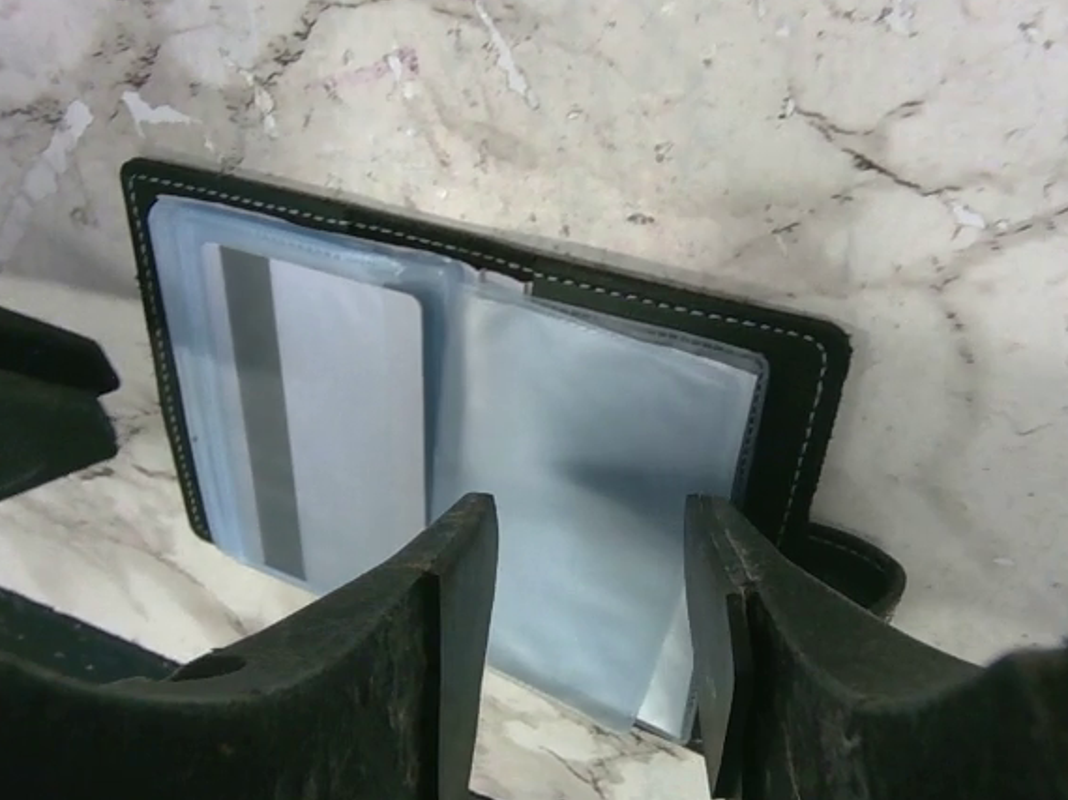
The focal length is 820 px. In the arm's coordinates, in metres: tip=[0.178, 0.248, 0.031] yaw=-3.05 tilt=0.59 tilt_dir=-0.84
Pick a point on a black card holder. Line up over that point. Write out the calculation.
Black card holder: pixel (802, 345)
Where the gripper would land: (618, 481)
Error right in the image ~ 0.033 m
Error up in the image ~ 0.032 m
Image right, in the arm's axes = (cos(yaw), sin(yaw)) = (cos(-3.05), sin(-3.05)) = (-0.996, -0.091)
Image up, in the arm's axes = (-sin(yaw), cos(yaw)) = (0.091, -0.996)
Move = error right * image right + error up * image up = 0.033 * (-0.996, -0.091) + 0.032 * (0.091, -0.996) = (-0.030, -0.035) m
Goal = tip + move = (0.178, 0.248) + (-0.030, -0.035) = (0.148, 0.213) m
Length of the move = sqrt((-0.030)**2 + (-0.035)**2) = 0.046 m
Lined up already (within 0.02 m)? 0.046 >= 0.02, so no
